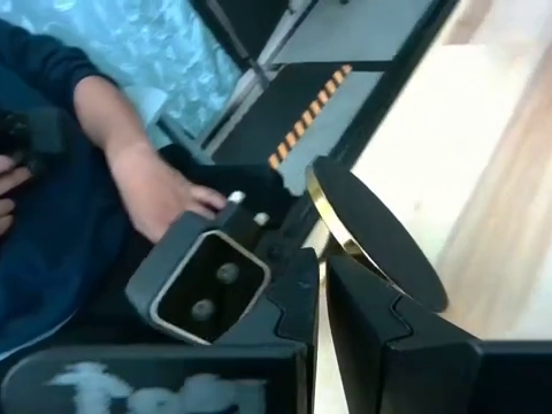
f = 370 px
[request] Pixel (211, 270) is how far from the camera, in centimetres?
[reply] ~15.5 cm
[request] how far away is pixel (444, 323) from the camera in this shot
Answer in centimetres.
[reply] ~6.3 cm
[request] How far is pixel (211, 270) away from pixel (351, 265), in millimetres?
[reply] ~78 mm
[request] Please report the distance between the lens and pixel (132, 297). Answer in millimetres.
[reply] ~152 mm
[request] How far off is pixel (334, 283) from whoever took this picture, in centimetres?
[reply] ~9.2 cm
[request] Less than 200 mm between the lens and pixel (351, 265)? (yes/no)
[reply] yes
